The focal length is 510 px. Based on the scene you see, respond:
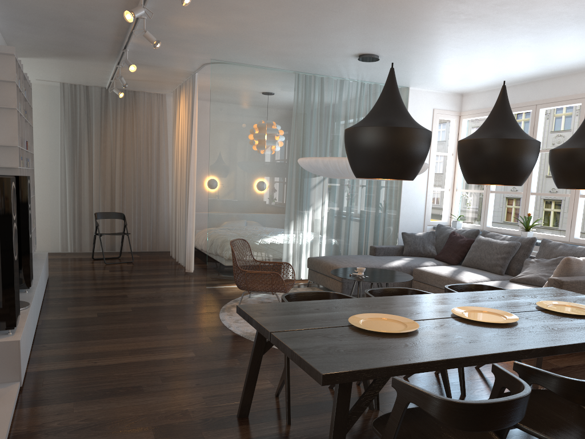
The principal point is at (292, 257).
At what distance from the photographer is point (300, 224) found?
683cm

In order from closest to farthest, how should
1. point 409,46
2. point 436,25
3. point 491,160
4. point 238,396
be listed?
point 491,160 < point 238,396 < point 436,25 < point 409,46

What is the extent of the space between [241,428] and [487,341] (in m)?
1.40

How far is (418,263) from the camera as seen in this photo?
21.0 ft

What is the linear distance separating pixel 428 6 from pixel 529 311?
2.50m

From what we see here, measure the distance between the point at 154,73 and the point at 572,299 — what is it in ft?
19.6

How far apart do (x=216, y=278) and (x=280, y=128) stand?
82.6 inches

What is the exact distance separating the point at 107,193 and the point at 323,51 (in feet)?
15.9

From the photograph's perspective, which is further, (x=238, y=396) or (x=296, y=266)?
(x=296, y=266)

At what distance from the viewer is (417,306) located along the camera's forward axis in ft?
9.87

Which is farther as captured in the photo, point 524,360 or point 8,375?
point 524,360

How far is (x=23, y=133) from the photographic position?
16.6 feet

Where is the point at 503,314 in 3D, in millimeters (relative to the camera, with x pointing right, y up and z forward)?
(1203, -322, 2879)

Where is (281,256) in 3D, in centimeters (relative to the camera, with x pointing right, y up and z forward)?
(-15, 2, 679)

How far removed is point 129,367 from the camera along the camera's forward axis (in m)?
3.65

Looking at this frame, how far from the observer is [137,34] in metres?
5.11

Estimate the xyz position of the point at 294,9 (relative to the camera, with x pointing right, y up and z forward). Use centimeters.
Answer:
(2, 205, 417)

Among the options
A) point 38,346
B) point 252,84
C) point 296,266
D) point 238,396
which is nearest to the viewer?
point 238,396

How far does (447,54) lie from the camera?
5355 mm

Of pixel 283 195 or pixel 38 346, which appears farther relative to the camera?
pixel 283 195

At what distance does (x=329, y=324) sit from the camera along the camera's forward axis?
254cm

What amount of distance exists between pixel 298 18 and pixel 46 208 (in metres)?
6.04

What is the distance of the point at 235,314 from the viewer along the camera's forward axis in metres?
5.18
